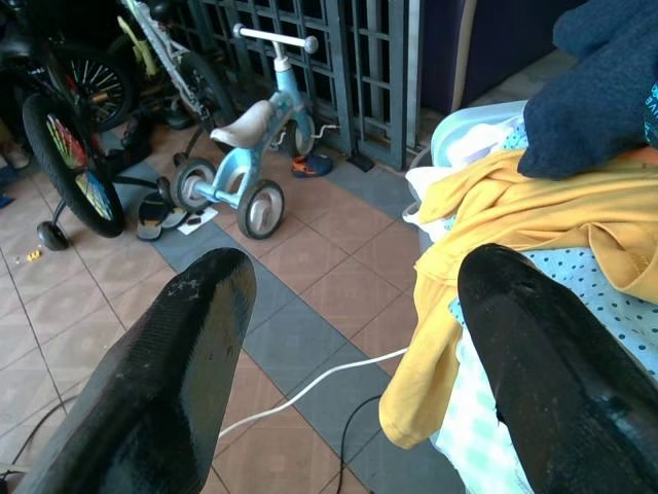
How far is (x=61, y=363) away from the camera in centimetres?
105.2

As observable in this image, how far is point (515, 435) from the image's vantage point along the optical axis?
7.9 centimetres

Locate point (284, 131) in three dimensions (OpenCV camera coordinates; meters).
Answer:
(-0.167, -0.399, 1.463)

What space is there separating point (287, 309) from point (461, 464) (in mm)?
806

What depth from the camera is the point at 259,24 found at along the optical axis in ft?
4.90

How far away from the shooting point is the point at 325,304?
1.07 meters

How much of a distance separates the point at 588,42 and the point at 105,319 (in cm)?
120.8

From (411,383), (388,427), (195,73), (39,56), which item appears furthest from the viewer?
(195,73)

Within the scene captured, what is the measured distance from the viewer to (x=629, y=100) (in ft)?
0.70

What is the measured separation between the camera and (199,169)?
134.1 cm

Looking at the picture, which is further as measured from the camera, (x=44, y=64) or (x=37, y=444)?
(x=44, y=64)

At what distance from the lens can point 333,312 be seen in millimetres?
1053

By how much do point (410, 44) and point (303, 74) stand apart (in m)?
0.41

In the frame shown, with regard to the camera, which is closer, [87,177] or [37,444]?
[37,444]

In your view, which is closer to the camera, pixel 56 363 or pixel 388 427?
pixel 388 427

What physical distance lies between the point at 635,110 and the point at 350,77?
1184 millimetres

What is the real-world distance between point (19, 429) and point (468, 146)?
1126mm

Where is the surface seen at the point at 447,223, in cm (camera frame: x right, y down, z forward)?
(9.7, -1.8, 35.2)

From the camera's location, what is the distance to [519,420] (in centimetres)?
7.6

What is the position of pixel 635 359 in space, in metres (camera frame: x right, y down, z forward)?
(0.046, 0.017, 0.063)

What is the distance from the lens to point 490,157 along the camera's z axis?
321mm

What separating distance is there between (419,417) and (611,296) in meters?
0.24

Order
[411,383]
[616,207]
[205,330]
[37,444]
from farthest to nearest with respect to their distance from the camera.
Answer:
[37,444], [411,383], [616,207], [205,330]
